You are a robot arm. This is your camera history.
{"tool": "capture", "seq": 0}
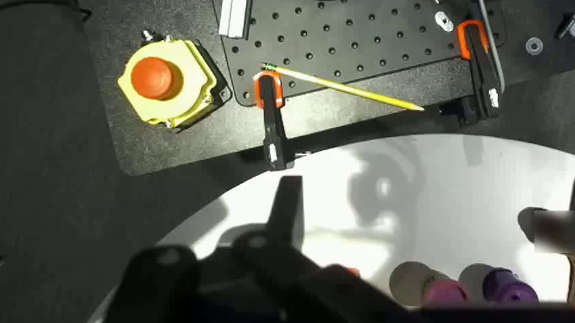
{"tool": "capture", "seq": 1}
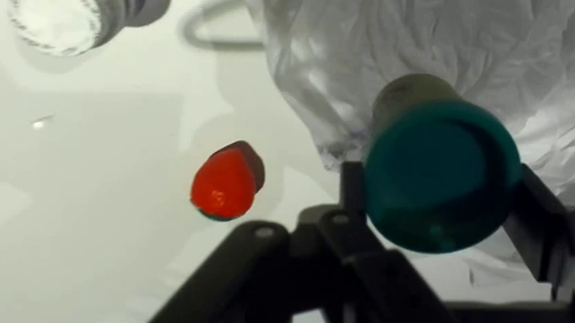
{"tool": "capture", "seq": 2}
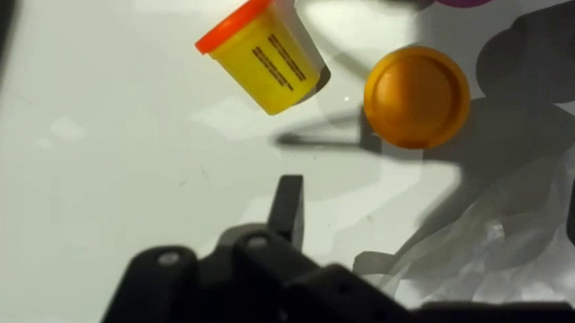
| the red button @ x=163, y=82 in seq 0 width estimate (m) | 0.041 |
